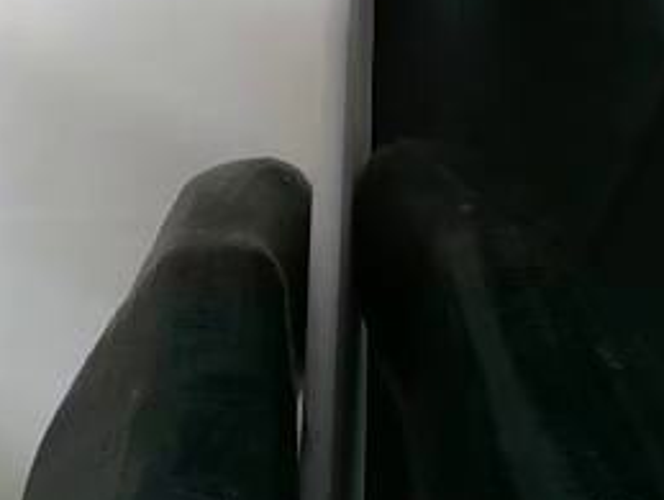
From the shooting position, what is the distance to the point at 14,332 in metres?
0.133

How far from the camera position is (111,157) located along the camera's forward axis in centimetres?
14.3

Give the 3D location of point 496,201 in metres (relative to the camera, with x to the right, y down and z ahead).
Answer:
(0.012, -0.004, 0.079)

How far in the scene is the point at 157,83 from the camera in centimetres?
14.7

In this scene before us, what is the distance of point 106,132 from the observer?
0.145 metres

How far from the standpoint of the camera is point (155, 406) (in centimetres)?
6.3

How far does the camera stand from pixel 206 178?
9.1 centimetres

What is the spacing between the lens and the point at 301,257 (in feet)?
0.272

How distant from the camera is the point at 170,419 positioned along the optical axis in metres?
0.062

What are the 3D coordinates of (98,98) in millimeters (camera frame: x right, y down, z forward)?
(-34, -22, 148)

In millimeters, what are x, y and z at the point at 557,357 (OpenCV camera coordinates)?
(13, 6, 65)

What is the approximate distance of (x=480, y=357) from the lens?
6.7cm
